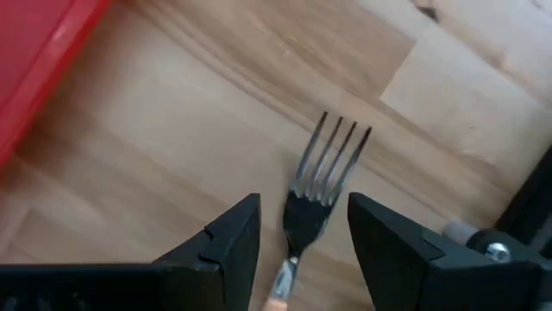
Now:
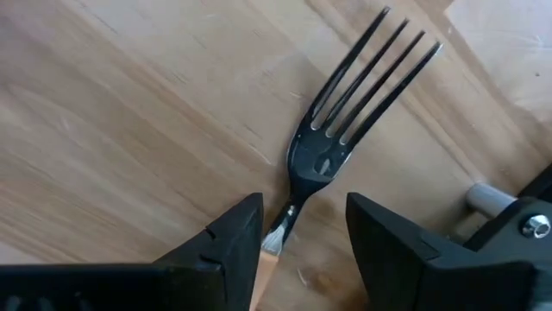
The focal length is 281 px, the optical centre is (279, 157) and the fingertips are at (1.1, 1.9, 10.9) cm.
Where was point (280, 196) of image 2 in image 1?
[281, 251]
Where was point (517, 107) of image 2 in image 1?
[465, 154]
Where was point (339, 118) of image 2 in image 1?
[316, 184]
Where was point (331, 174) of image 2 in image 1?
[319, 229]
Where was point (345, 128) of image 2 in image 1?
[323, 190]
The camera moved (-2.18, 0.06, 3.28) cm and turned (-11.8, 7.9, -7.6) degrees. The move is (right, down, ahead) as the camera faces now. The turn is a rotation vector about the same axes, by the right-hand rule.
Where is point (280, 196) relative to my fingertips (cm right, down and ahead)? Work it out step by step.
In image 1: (281, 251)
Lens distortion: small
Corrected for the turn = (281, 251) rotated by (11.8, -7.9, 7.6) degrees = (234, 188)
Parallax in x = 234 - 280 = -46 px
Pixels from centre = 234 - 279 = -45 px
Depth = (focal length × move right - pixels from centre × move ahead) / parallax = (281 × (-2.18) - (-45) × 3.28) / (-46) = (-612.58 - (-147.6)) / (-46) = -464.98 / (-46) = 10.1 cm
Right of the camera = (x - centre x) × depth / focal length = (280 - 279) × 10.1 / 281 = 0.0 cm
Down from the camera = (y - centre y) × depth / focal length = (196 - 157) × 10.1 / 281 = 1.4 cm
Offset = (right, down, depth) - fingertips = (0.0, 1.4, 10.1) - (1.1, 1.9, 10.9) = (-1.1, -0.5, -0.8) cm
Would the fingertips close on that exact spot? yes
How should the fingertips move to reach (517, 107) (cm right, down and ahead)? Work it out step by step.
In image 1: (465, 154)
Lens distortion: small
Corrected for the turn = (465, 154) rotated by (11.8, -7.9, 7.6) degrees = (418, 119)
Parallax in x = 418 - 517 = -99 px
Pixels from centre = 418 - 279 = 139 px
Depth = (focal length × move right - pixels from centre × move ahead) / parallax = (281 × (-2.18) - 139 × 3.28) / (-99) = (-612.58 - 455.92) / (-99) = -1068.5 / (-99) = 10.8 cm
Right of the camera ≈ 9.3 cm
Down from the camera ≈ -1.9 cm
Offset = (right, down, depth) - fingertips = (9.3, -1.9, 10.8) - (1.1, 1.9, 10.9) = (8.2, -3.8, -0.1) cm
Would the fingertips close on that exact spot? no
